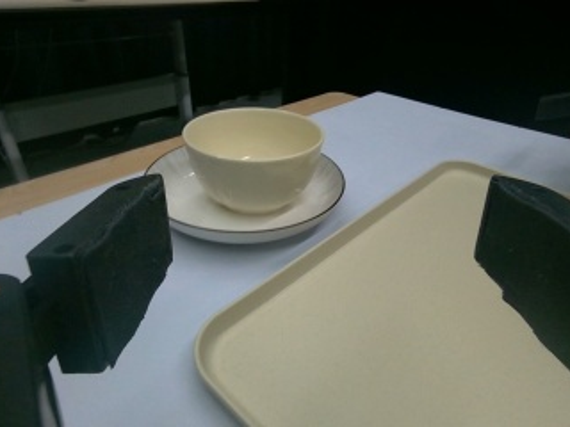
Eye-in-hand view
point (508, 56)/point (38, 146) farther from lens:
Point (38, 146).
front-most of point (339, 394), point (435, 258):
Point (339, 394).
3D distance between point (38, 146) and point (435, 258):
210.4 centimeters.
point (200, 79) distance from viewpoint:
243.8 centimeters.
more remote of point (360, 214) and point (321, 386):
Point (360, 214).
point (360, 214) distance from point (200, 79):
234.2 centimeters.
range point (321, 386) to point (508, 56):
93.2 centimeters.
